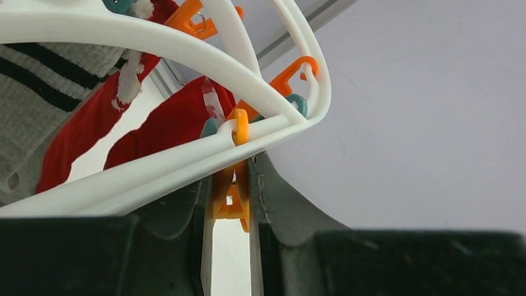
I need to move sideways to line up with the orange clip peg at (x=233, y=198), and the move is 0.1 cm right.
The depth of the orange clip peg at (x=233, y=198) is 13.3 cm.
